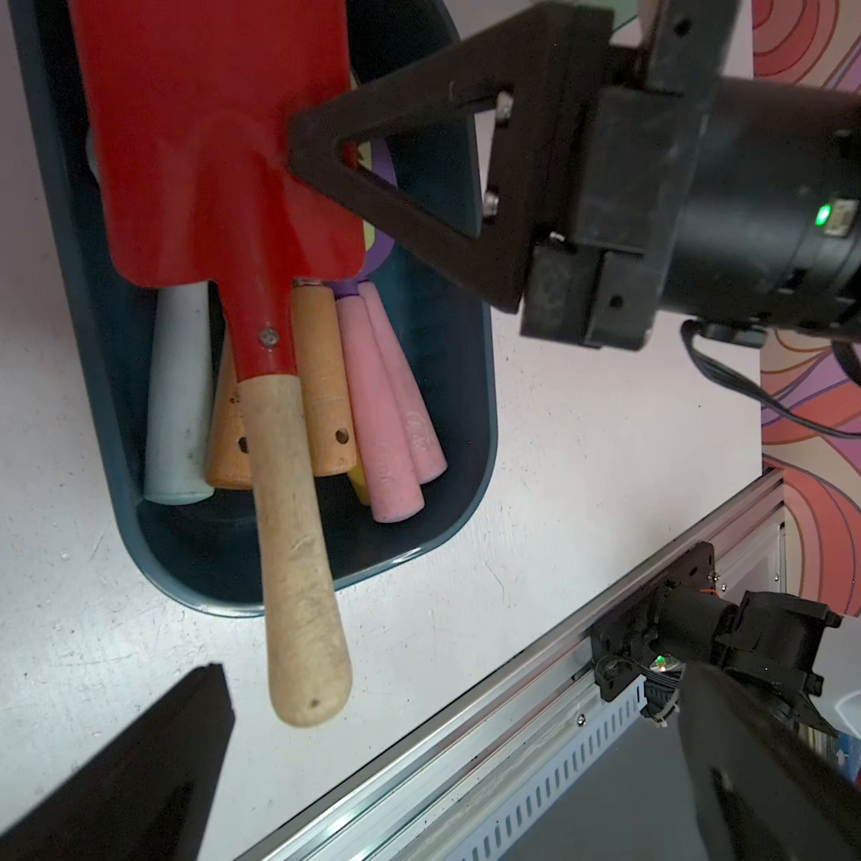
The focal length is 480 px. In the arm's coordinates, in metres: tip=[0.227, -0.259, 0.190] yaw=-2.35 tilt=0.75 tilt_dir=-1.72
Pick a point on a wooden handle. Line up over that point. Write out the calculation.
Wooden handle: at (306, 647)
Where the gripper would land: (346, 610)
Offset right in the image ≈ -0.011 m
Offset up in the image ≈ -0.006 m
Image right, in the arm's axes = (cos(yaw), sin(yaw)) = (cos(-2.35), sin(-2.35)) = (-0.703, -0.711)
Image up, in the arm's axes = (-sin(yaw), cos(yaw)) = (0.711, -0.703)
Move = offset right × image right + offset up × image up = -0.011 × (-0.703, -0.711) + (-0.006) × (0.711, -0.703) = (0.003, 0.012) m
New position = tip + move = (0.227, -0.259) + (0.003, 0.012) = (0.230, -0.247) m
Distance to move = √(0.003² + 0.012²) = 0.012 m
Lined up already (within 0.02 m)? 0.012 < 0.02, so yes
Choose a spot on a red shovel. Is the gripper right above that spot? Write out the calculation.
Red shovel: at (201, 73)
Where the gripper would land: (346, 610)
Offset right in the image ≈ -0.028 m
Offset up in the image ≈ 0.137 m
Image right, in the arm's axes = (cos(yaw), sin(yaw)) = (cos(-2.35), sin(-2.35)) = (-0.703, -0.711)
Image up, in the arm's axes = (-sin(yaw), cos(yaw)) = (0.711, -0.703)
Move = offset right × image right + offset up × image up = -0.028 × (-0.703, -0.711) + 0.137 × (0.711, -0.703) = (0.117, -0.076) m
New position = tip + move = (0.227, -0.259) + (0.117, -0.076) = (0.344, -0.335) m
Distance to move = √(0.117² + (-0.076)²) = 0.140 m
Lined up (within 0.02 m)? 0.140 ≥ 0.02, so no
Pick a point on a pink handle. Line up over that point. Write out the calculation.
Pink handle: at (383, 446)
Where the gripper would land: (346, 610)
Offset right in the image ≈ 0.054 m
Offset up in the image ≈ 0.034 m
Image right, in the arm's axes = (cos(yaw), sin(yaw)) = (cos(-2.35), sin(-2.35)) = (-0.703, -0.711)
Image up, in the arm's axes = (-sin(yaw), cos(yaw)) = (0.711, -0.703)
Move = offset right × image right + offset up × image up = 0.054 × (-0.703, -0.711) + 0.034 × (0.711, -0.703) = (-0.014, -0.062) m
New position = tip + move = (0.227, -0.259) + (-0.014, -0.062) = (0.213, -0.321) m
Distance to move = √((-0.014)² + (-0.062)²) = 0.064 m
Lined up already (within 0.02 m)? 0.064 ≥ 0.02, so no
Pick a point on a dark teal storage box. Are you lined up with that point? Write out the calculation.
Dark teal storage box: at (168, 545)
Where the gripper would land: (346, 610)
Offset right in the image ≈ -0.034 m
Offset up in the image ≈ 0.004 m
Image right, in the arm's axes = (cos(yaw), sin(yaw)) = (cos(-2.35), sin(-2.35)) = (-0.703, -0.711)
Image up, in the arm's axes = (-sin(yaw), cos(yaw)) = (0.711, -0.703)
Move = offset right × image right + offset up × image up = -0.034 × (-0.703, -0.711) + 0.004 × (0.711, -0.703) = (0.027, 0.021) m
New position = tip + move = (0.227, -0.259) + (0.027, 0.021) = (0.254, -0.238) m
Distance to move = √(0.027² + 0.021²) = 0.034 m
Lined up (within 0.02 m)? 0.034 ≥ 0.02, so no
